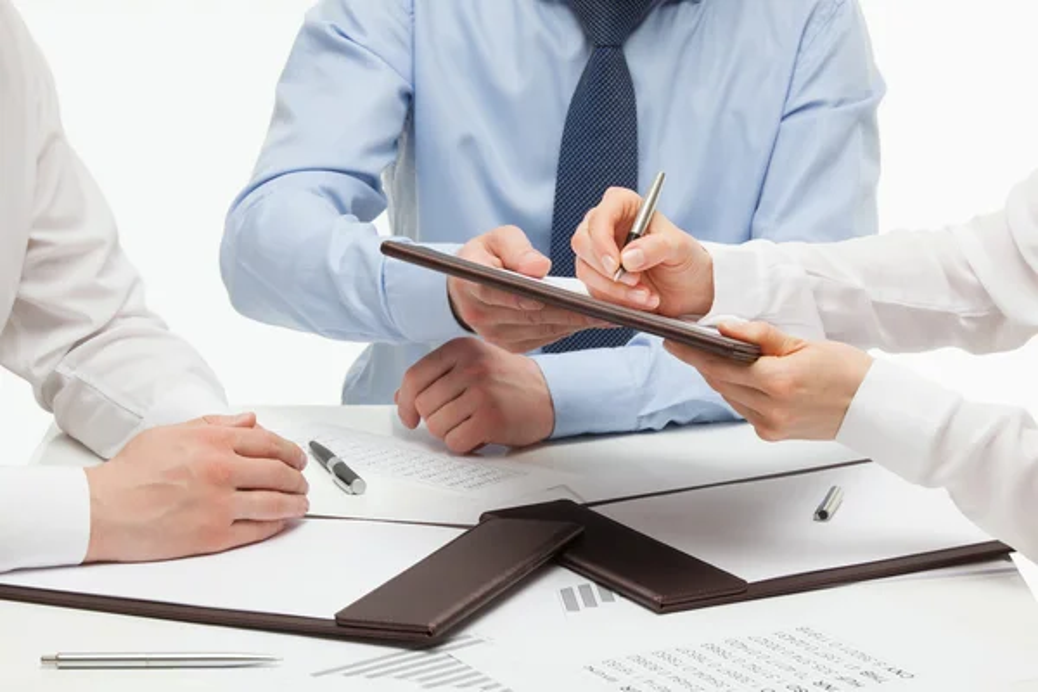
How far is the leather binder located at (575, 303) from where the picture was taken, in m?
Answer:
Relative to the camera, the leather binder located at (575, 303) sits at a depth of 1.209 metres.
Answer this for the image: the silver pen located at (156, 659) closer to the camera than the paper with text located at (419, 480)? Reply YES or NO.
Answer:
YES.
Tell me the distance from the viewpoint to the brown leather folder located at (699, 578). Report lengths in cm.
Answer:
From the lens, the brown leather folder located at (699, 578) is about 120.9 centimetres away.
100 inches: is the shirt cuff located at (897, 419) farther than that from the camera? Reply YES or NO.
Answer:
NO.
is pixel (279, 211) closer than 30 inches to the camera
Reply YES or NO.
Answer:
NO.
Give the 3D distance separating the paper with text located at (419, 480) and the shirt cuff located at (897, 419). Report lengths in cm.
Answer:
The distance of the paper with text located at (419, 480) from the shirt cuff located at (897, 419) is about 34.3 centimetres.
